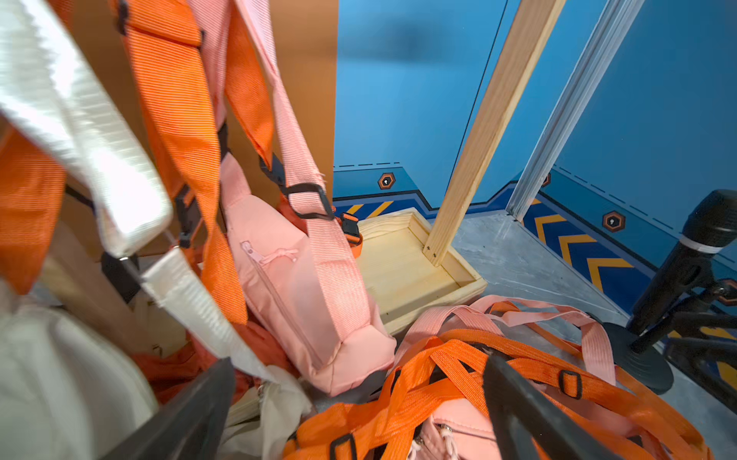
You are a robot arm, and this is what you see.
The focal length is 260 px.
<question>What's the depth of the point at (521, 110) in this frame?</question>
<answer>Somewhere near 24.9 in.</answer>
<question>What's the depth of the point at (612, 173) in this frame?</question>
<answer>Somewhere near 23.3 in.</answer>
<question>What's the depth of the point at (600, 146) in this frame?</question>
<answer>Somewhere near 23.8 in.</answer>
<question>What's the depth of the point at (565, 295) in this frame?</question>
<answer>Somewhere near 21.7 in.</answer>
